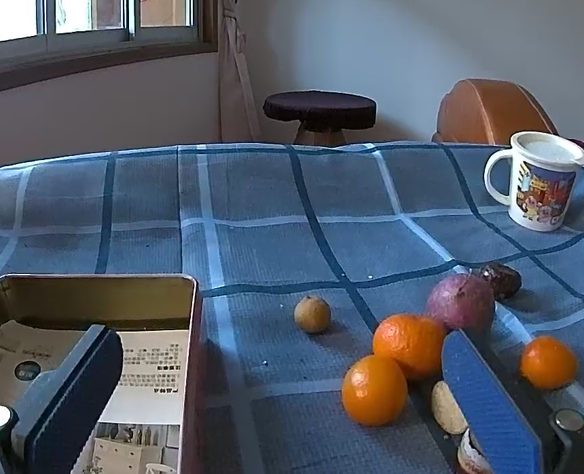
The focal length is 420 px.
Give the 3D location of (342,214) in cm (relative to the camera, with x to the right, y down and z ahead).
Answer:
(5.3, -2.3, 43.7)

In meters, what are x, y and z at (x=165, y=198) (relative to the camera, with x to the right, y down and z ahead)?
(-0.130, -0.039, 0.416)

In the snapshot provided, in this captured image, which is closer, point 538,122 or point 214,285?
point 214,285

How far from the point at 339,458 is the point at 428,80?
2524 mm

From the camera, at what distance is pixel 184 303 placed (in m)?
0.264

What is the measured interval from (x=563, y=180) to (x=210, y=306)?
0.388m

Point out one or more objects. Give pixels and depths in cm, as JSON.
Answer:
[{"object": "open gold tin", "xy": [113, 430], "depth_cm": 19.6}]

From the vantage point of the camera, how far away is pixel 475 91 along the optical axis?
1.388 m

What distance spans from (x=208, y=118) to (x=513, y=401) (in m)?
2.475

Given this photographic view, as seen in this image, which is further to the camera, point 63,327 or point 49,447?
point 63,327

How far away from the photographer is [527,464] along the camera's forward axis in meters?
0.065

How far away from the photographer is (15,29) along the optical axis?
3.518 feet

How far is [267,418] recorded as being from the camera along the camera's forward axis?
0.704 ft

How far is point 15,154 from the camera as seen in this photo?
3.675 feet

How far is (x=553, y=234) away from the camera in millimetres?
429

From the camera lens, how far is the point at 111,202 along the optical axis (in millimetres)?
400

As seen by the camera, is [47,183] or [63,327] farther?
[47,183]

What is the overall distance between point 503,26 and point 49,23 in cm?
236.4
